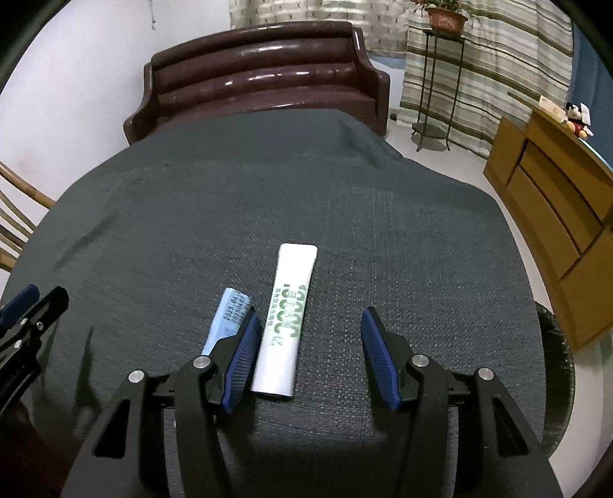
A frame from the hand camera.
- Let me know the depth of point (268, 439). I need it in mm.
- 85 mm
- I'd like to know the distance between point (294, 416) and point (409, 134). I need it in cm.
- 202.3 cm
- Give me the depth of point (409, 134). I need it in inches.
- 63.0 in
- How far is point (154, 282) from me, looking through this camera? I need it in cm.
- 14.3 cm
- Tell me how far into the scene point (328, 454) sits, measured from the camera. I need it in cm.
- 7.9 cm
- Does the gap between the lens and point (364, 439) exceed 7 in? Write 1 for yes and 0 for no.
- 0
